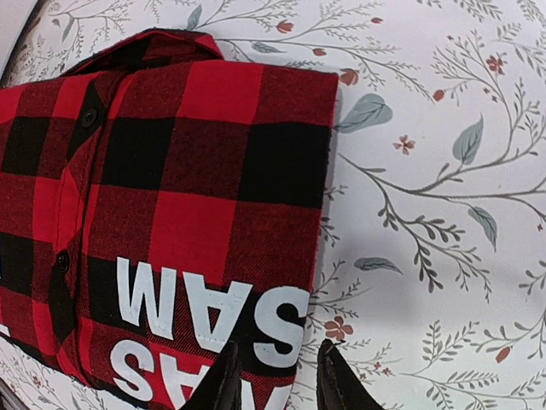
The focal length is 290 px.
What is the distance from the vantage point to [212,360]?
119 mm

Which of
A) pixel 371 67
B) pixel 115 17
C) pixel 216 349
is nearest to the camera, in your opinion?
pixel 216 349

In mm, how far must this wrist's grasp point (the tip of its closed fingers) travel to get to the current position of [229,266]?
44

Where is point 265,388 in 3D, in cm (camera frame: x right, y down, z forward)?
(-0.4, 8.6, 11.7)

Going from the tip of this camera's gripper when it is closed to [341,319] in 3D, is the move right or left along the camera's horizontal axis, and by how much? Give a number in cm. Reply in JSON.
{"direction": "right", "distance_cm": 3.3}

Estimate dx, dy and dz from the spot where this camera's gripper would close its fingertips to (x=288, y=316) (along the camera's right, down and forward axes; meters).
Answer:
(0.005, -0.004, 0.026)

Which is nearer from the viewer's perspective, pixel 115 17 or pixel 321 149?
pixel 321 149

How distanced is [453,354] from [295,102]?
15.6cm

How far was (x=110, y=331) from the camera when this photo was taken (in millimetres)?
128

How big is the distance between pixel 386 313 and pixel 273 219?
0.08 metres

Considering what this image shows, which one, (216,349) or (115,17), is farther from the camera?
(115,17)

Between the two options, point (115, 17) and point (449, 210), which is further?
point (115, 17)

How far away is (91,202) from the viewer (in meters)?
0.14

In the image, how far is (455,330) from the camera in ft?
0.41

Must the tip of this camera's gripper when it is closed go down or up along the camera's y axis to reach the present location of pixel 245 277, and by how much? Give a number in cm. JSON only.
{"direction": "up", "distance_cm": 2.1}

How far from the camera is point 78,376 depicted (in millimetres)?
131

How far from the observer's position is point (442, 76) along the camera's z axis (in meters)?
0.14

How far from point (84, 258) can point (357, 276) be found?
0.476ft

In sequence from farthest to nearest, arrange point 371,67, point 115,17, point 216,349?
point 115,17, point 371,67, point 216,349

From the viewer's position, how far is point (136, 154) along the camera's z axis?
0.14 meters

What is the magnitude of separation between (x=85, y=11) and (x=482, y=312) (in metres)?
0.43

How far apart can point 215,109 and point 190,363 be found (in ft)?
0.40

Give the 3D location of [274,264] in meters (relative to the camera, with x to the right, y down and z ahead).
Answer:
(0.000, 0.026, 0.122)

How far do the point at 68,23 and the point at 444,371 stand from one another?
45.9 centimetres

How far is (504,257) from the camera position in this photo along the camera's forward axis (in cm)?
12.1

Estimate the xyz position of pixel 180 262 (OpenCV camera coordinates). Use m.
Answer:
(-0.043, 0.027, 0.126)

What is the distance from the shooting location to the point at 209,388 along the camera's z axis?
0.06 metres
